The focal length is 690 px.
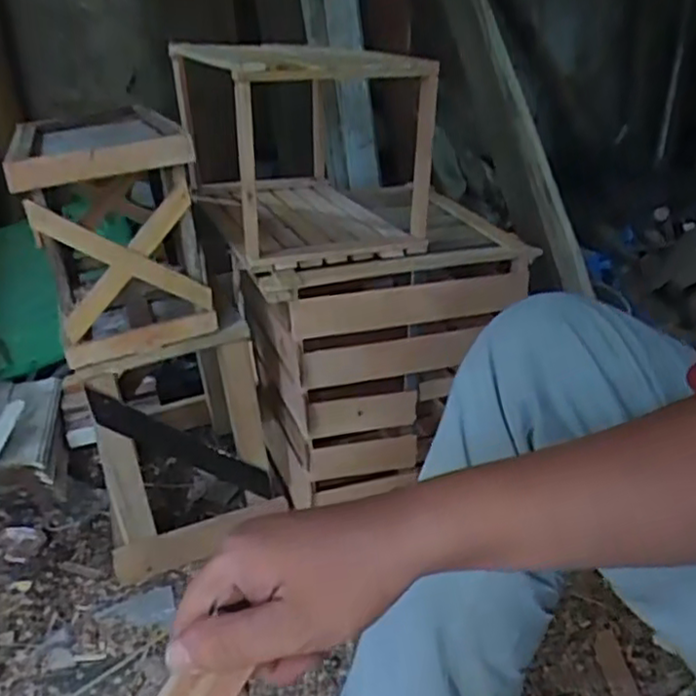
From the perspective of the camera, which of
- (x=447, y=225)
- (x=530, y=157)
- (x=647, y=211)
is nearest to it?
(x=447, y=225)

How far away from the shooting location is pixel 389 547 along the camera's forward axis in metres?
0.33

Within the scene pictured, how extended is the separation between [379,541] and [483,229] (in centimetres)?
77.9

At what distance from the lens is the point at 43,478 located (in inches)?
45.20

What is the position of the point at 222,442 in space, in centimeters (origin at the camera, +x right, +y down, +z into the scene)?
(-24.2, 18.2, 132.9)

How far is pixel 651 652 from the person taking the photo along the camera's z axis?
820mm

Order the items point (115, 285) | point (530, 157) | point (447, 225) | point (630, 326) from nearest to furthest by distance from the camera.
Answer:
point (630, 326) → point (115, 285) → point (447, 225) → point (530, 157)

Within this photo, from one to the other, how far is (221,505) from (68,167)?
23.47 inches

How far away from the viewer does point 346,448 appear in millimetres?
983

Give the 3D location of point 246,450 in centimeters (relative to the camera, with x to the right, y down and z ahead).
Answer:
(-15.6, 15.7, 104.8)

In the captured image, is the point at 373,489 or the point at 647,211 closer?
the point at 373,489

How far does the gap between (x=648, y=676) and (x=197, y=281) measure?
720 mm

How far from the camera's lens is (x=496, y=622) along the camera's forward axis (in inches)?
22.04

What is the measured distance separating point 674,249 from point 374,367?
139.0cm

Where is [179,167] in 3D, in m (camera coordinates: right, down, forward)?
(-0.196, -0.211, 0.799)

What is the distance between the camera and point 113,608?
949 millimetres

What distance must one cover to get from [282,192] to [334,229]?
0.750 ft

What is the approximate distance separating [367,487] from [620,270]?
1.22 metres

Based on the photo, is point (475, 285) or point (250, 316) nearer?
point (475, 285)

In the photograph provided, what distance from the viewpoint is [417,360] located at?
95.7cm

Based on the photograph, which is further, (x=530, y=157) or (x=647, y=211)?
(x=647, y=211)

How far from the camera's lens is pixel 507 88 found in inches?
65.00

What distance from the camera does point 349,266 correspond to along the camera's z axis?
0.89m
